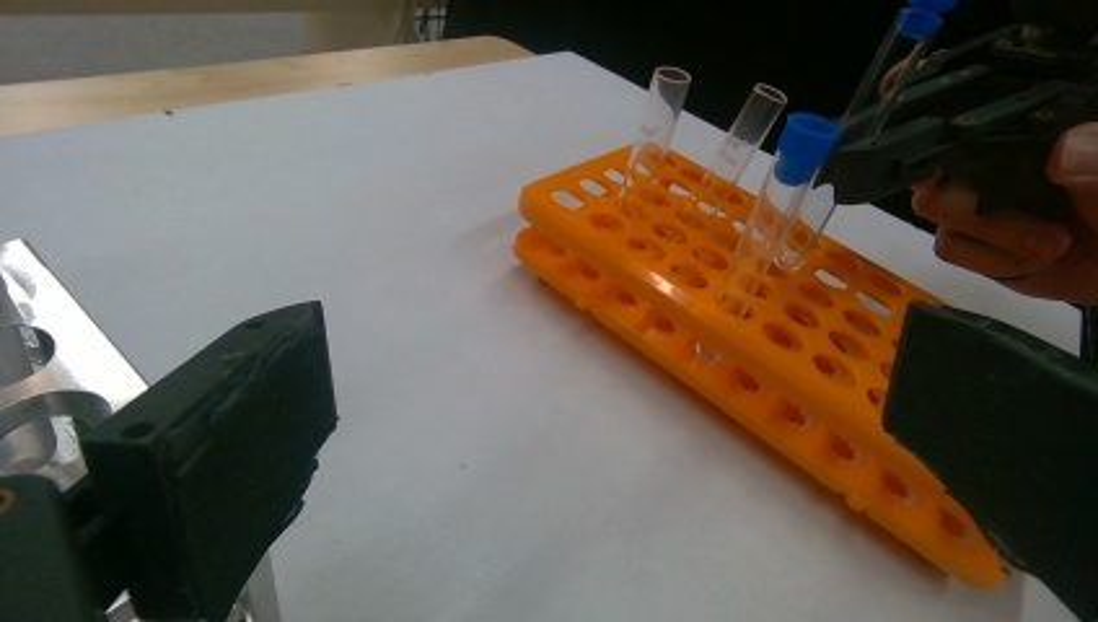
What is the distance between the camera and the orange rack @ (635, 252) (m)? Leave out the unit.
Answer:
0.257
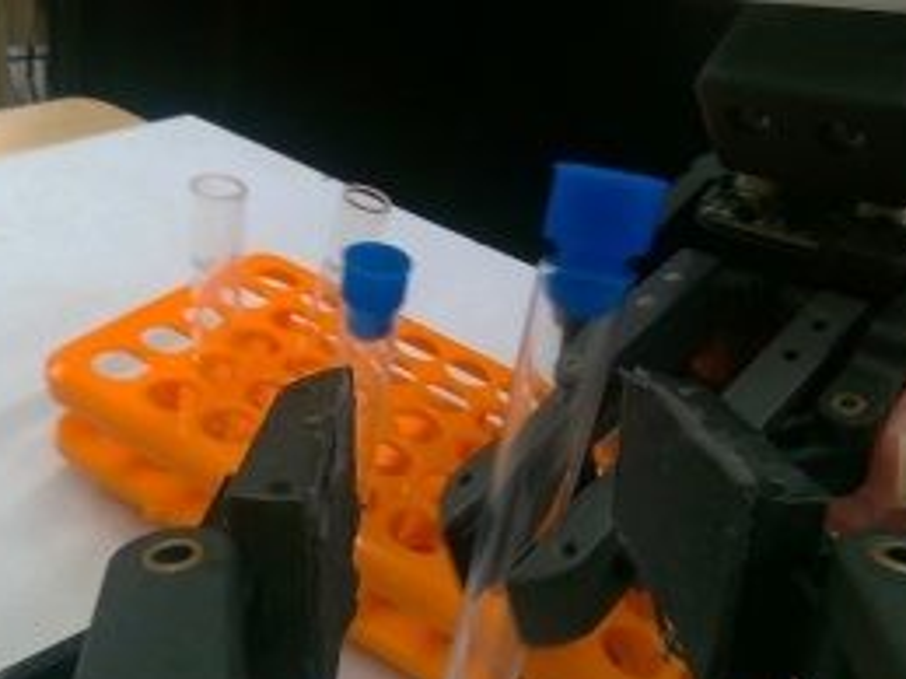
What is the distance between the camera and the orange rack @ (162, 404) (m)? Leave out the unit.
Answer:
0.250
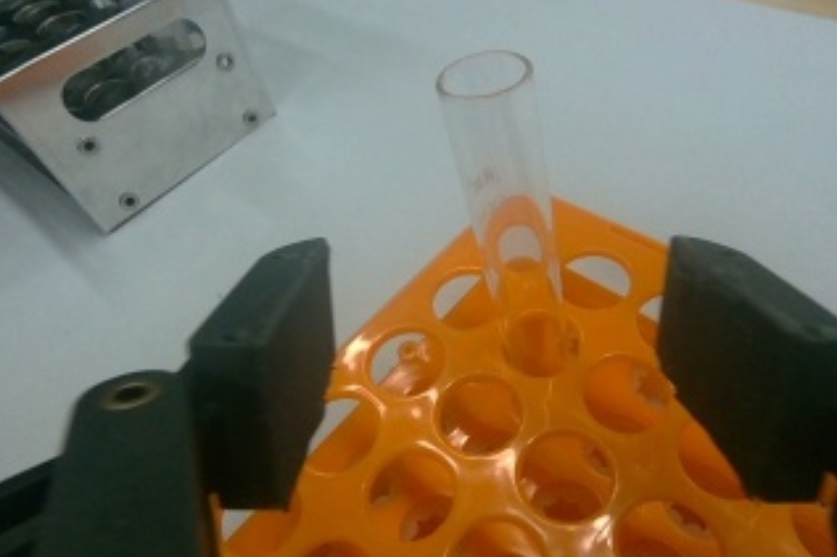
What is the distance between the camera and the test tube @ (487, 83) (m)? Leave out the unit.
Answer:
0.091
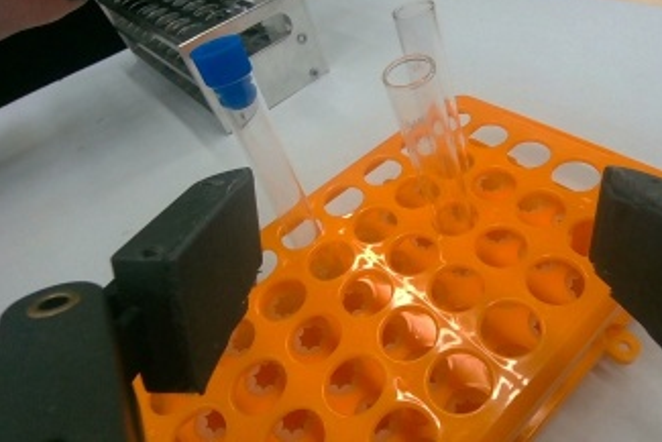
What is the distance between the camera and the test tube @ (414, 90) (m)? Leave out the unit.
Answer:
0.118
